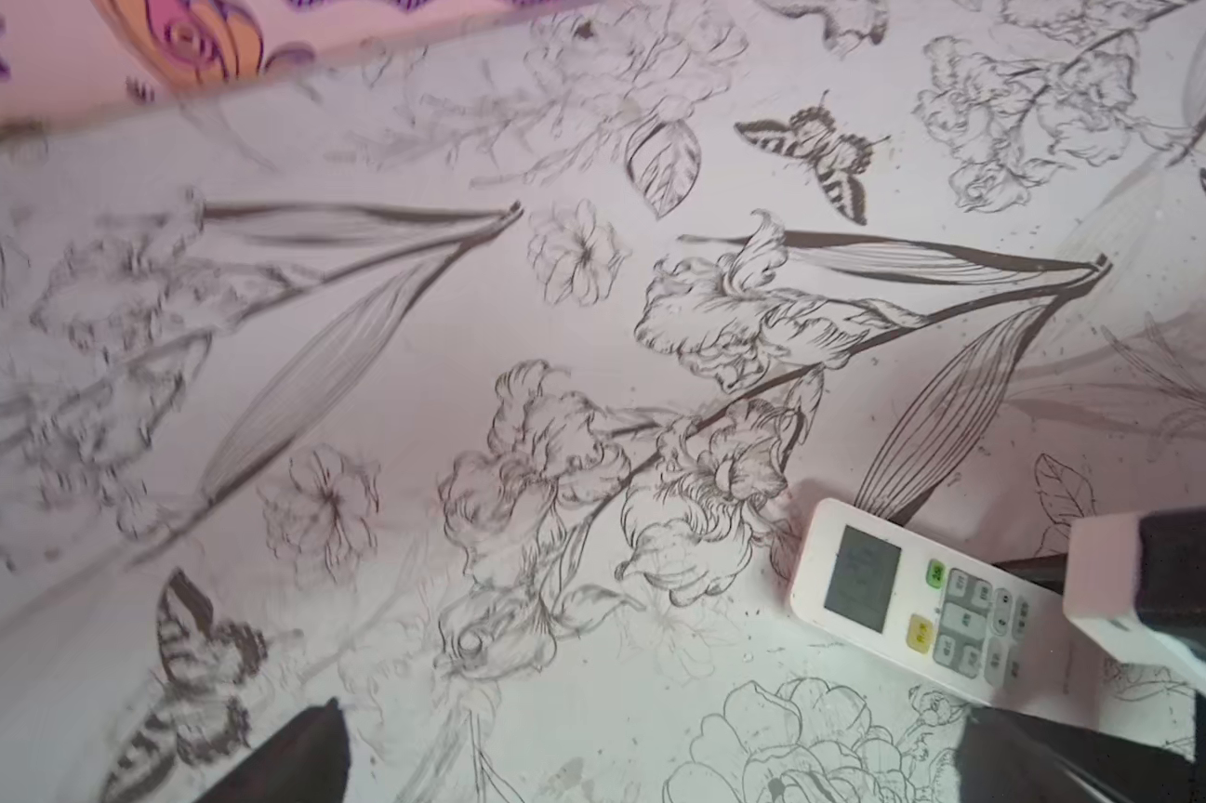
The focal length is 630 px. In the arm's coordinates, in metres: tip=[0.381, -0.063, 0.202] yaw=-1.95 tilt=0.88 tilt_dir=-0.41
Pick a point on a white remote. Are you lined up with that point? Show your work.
White remote: at (964, 624)
Where the gripper would land if lowered vertically: (623, 712)
Gap right in the image ≈ 0.147 m
Gap up in the image ≈ 0.032 m
Image right, in the arm's axes = (cos(yaw), sin(yaw)) = (cos(-1.95), sin(-1.95)) = (-0.370, -0.929)
Image up, in the arm's axes = (-sin(yaw), cos(yaw)) = (0.929, -0.370)
Move = gap right × image right + gap up × image up = 0.147 × (-0.370, -0.929) + 0.032 × (0.929, -0.370) = (-0.025, -0.148) m
Goal = tip + move = (0.381, -0.063) + (-0.025, -0.148) = (0.356, -0.211) m
Distance to move = √((-0.025)² + (-0.148)²) = 0.150 m
Lined up (within 0.02 m)? 0.150 ≥ 0.02, so no
